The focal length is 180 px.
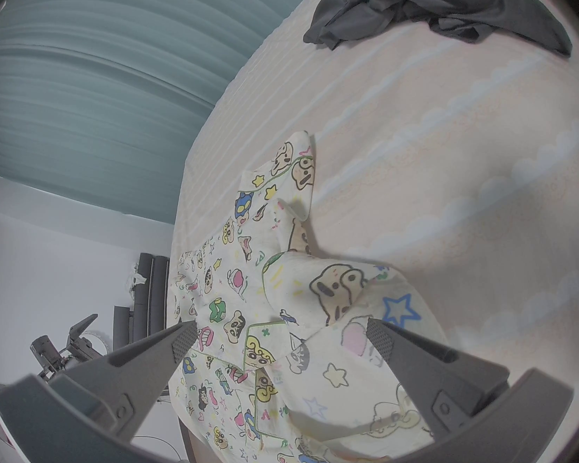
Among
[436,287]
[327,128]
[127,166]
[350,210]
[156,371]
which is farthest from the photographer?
[127,166]

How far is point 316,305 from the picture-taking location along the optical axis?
0.12 meters

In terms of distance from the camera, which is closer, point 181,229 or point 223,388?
point 223,388

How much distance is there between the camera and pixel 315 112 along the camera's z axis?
224 mm

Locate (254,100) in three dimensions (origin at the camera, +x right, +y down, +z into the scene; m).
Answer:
(-0.091, -0.353, 0.417)

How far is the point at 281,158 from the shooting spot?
0.754 ft

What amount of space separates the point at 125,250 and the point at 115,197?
0.61 meters

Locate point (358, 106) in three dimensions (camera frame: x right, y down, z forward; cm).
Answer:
(7.9, -13.9, 17.3)

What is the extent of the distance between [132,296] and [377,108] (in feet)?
8.12

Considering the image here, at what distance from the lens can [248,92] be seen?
0.49m

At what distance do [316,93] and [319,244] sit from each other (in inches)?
8.93

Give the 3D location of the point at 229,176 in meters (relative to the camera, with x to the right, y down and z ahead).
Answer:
(-0.135, -0.126, 0.389)

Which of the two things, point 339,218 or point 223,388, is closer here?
point 339,218

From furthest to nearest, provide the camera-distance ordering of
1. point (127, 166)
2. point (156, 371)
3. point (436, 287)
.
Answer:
point (127, 166)
point (436, 287)
point (156, 371)

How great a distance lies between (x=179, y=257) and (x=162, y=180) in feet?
4.67

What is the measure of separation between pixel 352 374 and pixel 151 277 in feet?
7.54

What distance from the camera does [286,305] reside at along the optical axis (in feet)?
0.47

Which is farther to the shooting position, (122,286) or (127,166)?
(122,286)

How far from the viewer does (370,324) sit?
0.09m

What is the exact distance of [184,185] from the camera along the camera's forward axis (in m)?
0.84

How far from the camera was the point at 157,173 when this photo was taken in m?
1.44

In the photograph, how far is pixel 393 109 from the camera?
5.55 inches

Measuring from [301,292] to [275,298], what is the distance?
28 mm
